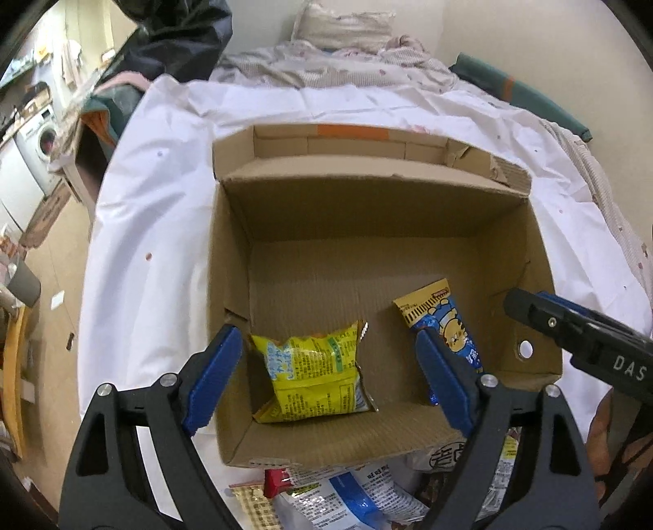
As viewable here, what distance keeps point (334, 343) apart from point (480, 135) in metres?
0.655

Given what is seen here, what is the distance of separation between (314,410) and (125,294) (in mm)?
257

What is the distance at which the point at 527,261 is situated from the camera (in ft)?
0.639

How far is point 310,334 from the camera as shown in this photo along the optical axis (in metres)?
0.225

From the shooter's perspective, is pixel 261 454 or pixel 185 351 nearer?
pixel 261 454

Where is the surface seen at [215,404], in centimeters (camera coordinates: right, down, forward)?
(-4.2, 5.3, 7.6)

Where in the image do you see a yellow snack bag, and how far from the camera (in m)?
[314, 375], 0.176 m

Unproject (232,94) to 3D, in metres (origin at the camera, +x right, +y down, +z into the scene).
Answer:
(-0.233, -0.407, 0.482)

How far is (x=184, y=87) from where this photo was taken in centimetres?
35.8

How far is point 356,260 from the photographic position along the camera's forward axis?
253mm

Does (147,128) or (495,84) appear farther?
(495,84)

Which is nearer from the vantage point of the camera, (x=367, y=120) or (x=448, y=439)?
(x=448, y=439)

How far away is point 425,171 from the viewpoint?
19.9 centimetres

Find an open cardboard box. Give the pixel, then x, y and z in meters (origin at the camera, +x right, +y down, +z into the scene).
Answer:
(514, 253), at (0.198, -0.009, 0.213)

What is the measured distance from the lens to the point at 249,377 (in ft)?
0.643

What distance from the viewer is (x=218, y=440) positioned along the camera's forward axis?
0.104m

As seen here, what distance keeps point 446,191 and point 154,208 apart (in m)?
0.359

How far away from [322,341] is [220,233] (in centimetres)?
11.4

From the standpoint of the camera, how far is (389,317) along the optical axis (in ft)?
0.777
